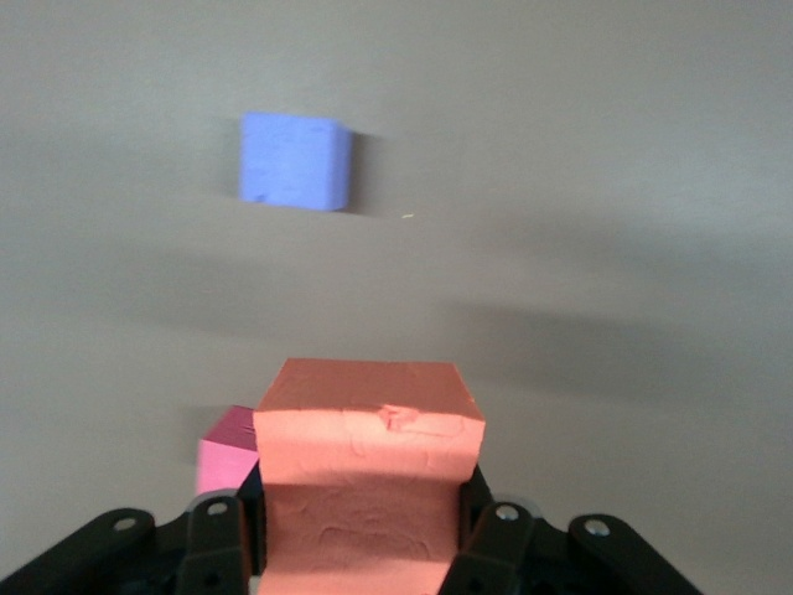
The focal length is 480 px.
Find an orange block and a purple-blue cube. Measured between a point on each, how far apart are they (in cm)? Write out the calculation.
Orange block: at (367, 445), depth ≈ 12.5 cm
Purple-blue cube: at (295, 158), depth ≈ 31.8 cm
Gap across the image ≈ 14.7 cm
Depth gap = 31.8 − 12.5 = 19.3 cm
Distance = √(gap across the image² + depth gap²) = √(14.7² + 19.3²) = 24.3 cm
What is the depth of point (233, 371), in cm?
42.8
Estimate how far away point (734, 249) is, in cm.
36.3
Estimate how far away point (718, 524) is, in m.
0.423
